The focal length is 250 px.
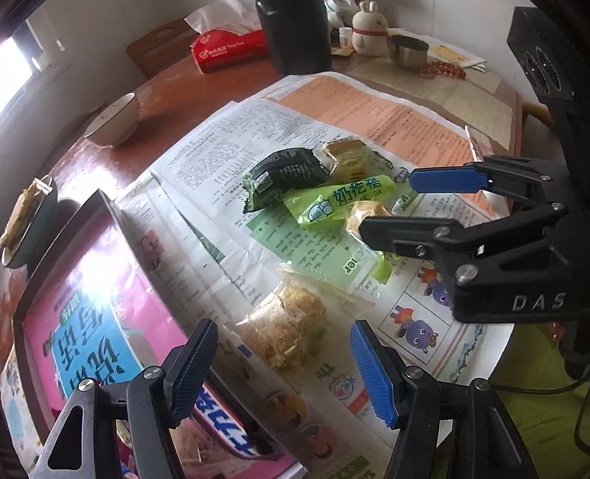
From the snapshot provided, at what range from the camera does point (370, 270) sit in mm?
161

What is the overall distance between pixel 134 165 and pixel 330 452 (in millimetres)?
374

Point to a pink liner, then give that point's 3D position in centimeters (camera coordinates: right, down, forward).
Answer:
[94, 286], at (-18.9, 4.0, 17.2)

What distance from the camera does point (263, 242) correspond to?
7.16 inches

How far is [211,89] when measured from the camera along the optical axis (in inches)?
13.71

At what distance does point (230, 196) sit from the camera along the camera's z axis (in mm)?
210

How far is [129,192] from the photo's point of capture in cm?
23.8

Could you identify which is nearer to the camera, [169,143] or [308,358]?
[308,358]

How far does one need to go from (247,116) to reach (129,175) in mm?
172

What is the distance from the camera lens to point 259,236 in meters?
0.185

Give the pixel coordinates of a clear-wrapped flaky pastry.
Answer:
[287,329]

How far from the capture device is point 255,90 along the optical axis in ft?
1.028

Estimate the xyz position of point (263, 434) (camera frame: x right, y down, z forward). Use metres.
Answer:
(-0.015, 0.094, 0.092)

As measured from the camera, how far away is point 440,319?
5.34 inches

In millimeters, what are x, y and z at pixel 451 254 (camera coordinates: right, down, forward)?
(59, 4, 79)

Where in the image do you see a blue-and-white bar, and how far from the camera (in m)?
(219, 421), 0.096 m

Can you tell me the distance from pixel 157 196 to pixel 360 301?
21.7 cm

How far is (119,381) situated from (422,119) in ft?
1.285

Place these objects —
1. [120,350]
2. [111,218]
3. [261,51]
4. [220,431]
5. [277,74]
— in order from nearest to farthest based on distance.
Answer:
1. [220,431]
2. [120,350]
3. [111,218]
4. [277,74]
5. [261,51]

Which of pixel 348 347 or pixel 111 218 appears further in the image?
pixel 111 218
